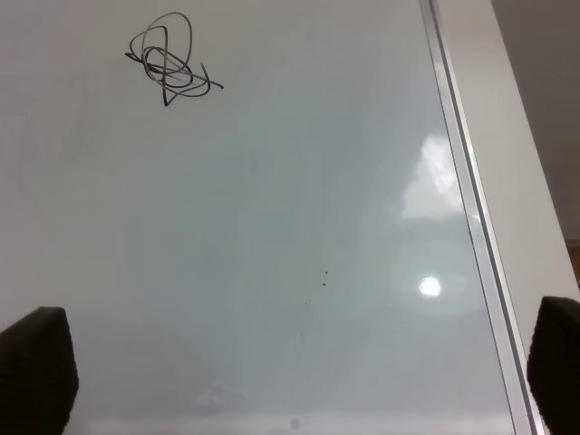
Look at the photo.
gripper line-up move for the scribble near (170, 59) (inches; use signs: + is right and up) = [-4.3, 0.8]
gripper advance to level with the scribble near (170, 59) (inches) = 16.4
